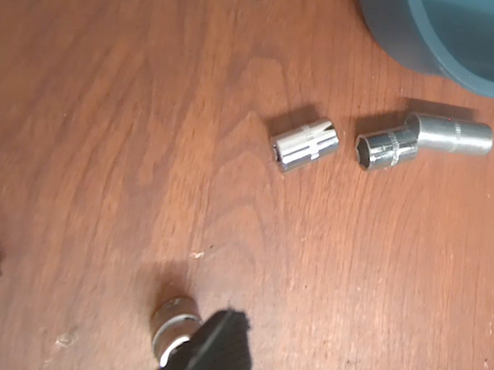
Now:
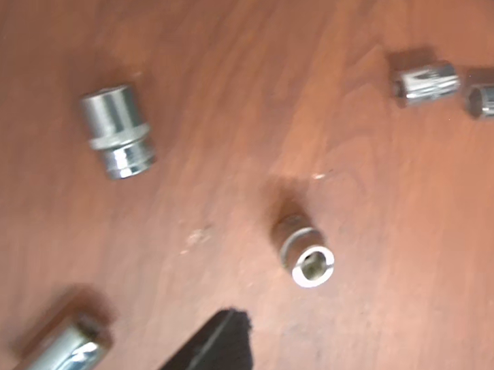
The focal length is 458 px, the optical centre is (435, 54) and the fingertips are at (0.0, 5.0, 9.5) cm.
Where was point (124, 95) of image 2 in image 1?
out of view
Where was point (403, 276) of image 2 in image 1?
[305, 336]
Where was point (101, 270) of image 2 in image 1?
out of view
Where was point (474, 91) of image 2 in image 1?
[361, 142]
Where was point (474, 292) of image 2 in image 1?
[387, 337]
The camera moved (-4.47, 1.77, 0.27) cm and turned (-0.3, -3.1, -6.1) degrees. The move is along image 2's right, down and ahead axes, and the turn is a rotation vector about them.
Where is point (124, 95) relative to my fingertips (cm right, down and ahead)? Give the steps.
In image 1: out of view, so can't triangulate
Estimated depth ≈ 14.2 cm
Right of the camera = (x - centre x) * depth / focal length = (124 - 435) * 14.2 / 458 = -9.6 cm
Down from the camera = (y - centre y) * depth / focal length = (95 - 54) * 14.2 / 458 = 1.3 cm
From the fingertips = (right, down, depth) - fingertips = (-9.6, 1.3, 14.2) - (0.0, 5.0, 9.5) = (-9.6, -3.7, 4.7) cm
Would closing now pinch that exact spot? no
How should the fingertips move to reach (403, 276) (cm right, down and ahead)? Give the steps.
In image 1: (305, 336)
Lens distortion: small
With the camera's turn undone = (305, 336) rotated by (0.3, 3.1, 6.1) degrees = (303, 315)
Disparity in x = 303 - 403 = -100 px
Pixels from centre = 303 - 435 = -132 px
Depth = (focal length * move right - pixels from centre * move ahead) / disparity = (458 * (-4.47) - (-132) * 0.27) / (-100) = (-2047.26 - (-35.64)) / (-100) = -2011.62 / (-100) = 20.1 cm
Right of the camera ≈ -1.4 cm
Down from the camera ≈ 9.1 cm
From the fingertips = (right, down, depth) - fingertips = (-1.4, 9.1, 20.1) - (0.0, 5.0, 9.5) = (-1.4, 4.1, 10.6) cm
Would closing now pinch that exact spot? no
